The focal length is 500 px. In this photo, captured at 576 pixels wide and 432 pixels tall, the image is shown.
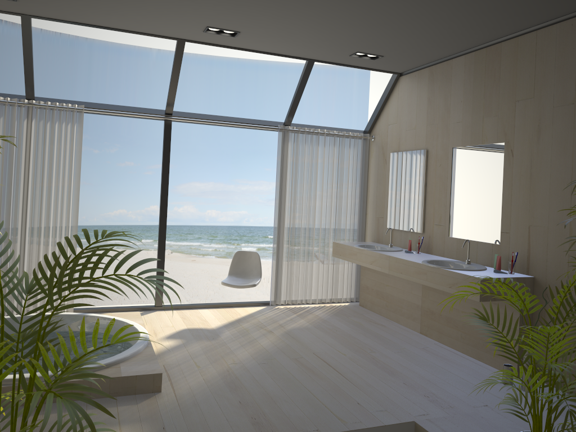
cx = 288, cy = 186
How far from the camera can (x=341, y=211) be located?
6.01 m

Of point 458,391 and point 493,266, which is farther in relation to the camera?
point 493,266

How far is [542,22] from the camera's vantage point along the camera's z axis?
152 inches

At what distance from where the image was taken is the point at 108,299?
14.9 m

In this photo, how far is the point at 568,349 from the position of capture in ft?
7.55

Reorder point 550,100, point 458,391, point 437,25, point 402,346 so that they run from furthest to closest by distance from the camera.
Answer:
point 402,346 → point 437,25 → point 550,100 → point 458,391

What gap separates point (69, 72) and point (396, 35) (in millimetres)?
12422

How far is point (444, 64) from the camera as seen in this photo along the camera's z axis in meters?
5.00

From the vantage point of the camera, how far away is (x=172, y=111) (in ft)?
17.8

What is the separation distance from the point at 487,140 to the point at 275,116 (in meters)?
12.1

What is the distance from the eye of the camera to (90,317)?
4.42m

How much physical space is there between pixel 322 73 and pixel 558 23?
12.8 metres

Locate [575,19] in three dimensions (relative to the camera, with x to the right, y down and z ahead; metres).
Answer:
(2.10, -1.22, 3.64)

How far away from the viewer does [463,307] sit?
14.4ft

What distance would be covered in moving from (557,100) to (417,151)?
170 centimetres

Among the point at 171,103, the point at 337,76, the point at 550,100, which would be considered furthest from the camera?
the point at 337,76

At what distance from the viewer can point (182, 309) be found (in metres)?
5.43

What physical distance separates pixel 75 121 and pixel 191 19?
168cm

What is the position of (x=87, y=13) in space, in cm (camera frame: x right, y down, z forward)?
(-168, -145, 417)

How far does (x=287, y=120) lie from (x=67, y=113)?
92.4 inches

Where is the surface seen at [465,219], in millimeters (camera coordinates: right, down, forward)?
(1644, 305, 4612)

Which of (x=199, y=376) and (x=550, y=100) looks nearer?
(x=199, y=376)

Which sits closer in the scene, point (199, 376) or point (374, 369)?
point (199, 376)
